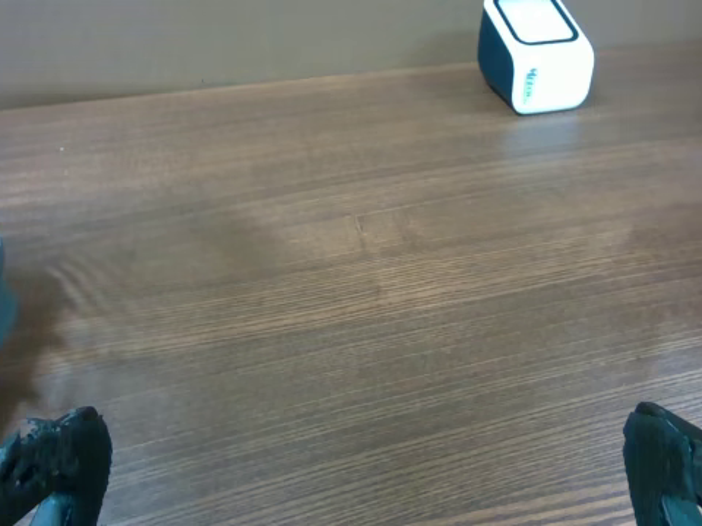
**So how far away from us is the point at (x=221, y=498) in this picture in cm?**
22.0 cm

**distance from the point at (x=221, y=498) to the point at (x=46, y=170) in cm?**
36.4 cm

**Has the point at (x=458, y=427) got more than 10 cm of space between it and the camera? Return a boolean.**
True

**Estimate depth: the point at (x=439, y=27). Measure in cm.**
55.7 cm

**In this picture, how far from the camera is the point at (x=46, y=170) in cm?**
44.1 cm

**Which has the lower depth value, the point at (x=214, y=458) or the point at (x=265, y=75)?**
The point at (x=214, y=458)

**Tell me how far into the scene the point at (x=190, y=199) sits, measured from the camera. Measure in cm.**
39.7 cm

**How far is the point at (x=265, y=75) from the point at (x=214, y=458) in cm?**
45.9 cm

